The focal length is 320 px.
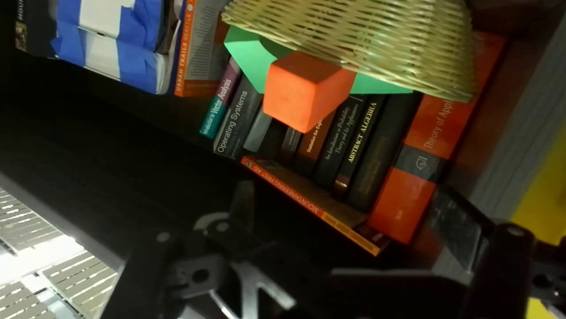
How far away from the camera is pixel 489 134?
9.14 inches

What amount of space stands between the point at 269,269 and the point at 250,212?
0.046 meters

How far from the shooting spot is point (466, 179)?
0.251 meters

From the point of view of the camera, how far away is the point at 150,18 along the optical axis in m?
0.412

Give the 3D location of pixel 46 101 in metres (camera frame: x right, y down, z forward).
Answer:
(-0.535, -0.131, 0.734)

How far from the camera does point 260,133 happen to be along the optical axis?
1.530 ft

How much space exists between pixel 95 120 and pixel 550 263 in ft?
2.640

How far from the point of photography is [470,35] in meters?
0.232

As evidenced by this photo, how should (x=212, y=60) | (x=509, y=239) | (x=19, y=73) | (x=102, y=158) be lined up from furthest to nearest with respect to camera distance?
(x=19, y=73) > (x=102, y=158) > (x=212, y=60) > (x=509, y=239)

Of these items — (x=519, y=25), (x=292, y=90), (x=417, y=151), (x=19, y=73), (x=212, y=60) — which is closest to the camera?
(x=292, y=90)

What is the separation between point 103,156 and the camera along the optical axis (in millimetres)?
578

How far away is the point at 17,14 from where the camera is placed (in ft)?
2.089

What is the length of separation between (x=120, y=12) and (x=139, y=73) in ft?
0.259

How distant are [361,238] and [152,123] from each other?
621 millimetres

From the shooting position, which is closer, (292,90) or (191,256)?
(191,256)

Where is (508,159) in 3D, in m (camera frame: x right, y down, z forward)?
(0.140, 0.000, 0.201)

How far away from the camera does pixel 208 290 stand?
0.379 ft

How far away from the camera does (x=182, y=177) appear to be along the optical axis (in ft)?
1.874

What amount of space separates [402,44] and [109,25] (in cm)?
39.9

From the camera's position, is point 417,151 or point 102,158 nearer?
point 417,151

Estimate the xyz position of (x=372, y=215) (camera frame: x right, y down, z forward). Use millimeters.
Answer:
(106, 67, 389)

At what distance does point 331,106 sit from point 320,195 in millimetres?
209

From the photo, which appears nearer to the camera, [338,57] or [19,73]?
[338,57]
